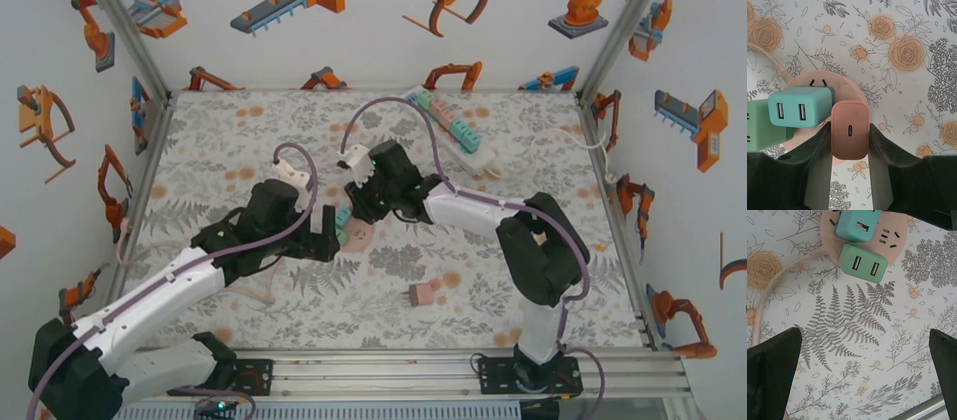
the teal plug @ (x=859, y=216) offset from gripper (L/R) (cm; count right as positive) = -0.5
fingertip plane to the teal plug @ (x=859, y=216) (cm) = 9.4
